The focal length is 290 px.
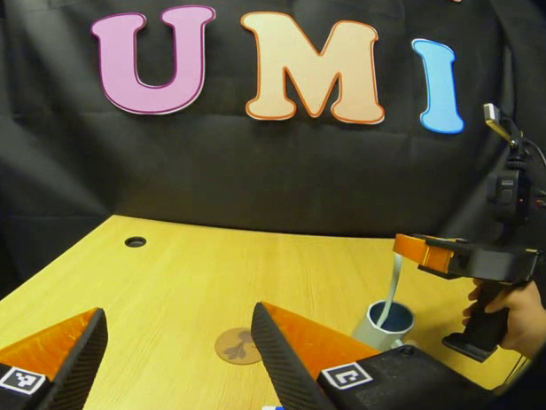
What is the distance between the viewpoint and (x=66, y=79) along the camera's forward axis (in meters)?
0.487

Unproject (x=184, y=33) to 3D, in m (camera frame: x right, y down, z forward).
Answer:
(-0.160, -0.425, 0.491)

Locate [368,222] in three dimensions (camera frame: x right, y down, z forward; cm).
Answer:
(27.8, 5.7, 78.3)

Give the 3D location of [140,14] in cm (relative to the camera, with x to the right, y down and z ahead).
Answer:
(-25.8, -49.8, 45.6)

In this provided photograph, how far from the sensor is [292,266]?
2.006 ft

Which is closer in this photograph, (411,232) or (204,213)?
(204,213)

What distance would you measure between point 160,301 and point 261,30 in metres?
0.664

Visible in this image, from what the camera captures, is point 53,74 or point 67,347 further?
point 53,74

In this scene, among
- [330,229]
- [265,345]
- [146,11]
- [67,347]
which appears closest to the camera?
[67,347]

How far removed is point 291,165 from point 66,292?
0.577m

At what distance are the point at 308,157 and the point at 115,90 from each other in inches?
19.44

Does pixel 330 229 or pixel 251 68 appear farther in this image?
pixel 330 229

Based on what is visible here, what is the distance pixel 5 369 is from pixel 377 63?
2.580 feet

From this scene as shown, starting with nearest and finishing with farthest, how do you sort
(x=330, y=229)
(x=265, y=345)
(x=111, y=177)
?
1. (x=265, y=345)
2. (x=111, y=177)
3. (x=330, y=229)

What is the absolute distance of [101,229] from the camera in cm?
61.8

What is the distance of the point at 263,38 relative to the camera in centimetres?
53.8

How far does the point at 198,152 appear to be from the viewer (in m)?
0.637

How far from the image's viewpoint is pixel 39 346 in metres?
0.071

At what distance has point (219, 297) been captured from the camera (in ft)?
1.562

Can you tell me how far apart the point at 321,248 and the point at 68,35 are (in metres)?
0.882

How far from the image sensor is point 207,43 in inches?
20.63

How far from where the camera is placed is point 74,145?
575 millimetres

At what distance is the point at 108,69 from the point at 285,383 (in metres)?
0.701
